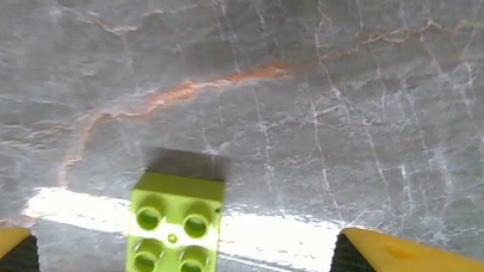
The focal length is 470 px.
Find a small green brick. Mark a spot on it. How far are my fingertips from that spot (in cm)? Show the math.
Where the fingertips would meet: pixel (184, 249), depth ≈ 9.3 cm
Small green brick: pixel (173, 223), depth ≈ 15.8 cm
Forward = object depth - fingertip depth = 15.8 - 9.3 = 6.5 cm
Right of the fingertips ≈ -0.3 cm
Down from the fingertips ≈ 1.6 cm
Distance = √(forward² + right² + down²) = √(6.5² + (-0.3)² + 1.6²) = 6.7 cm
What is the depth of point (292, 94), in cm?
16.6
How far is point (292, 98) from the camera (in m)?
0.17
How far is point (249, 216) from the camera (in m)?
0.17
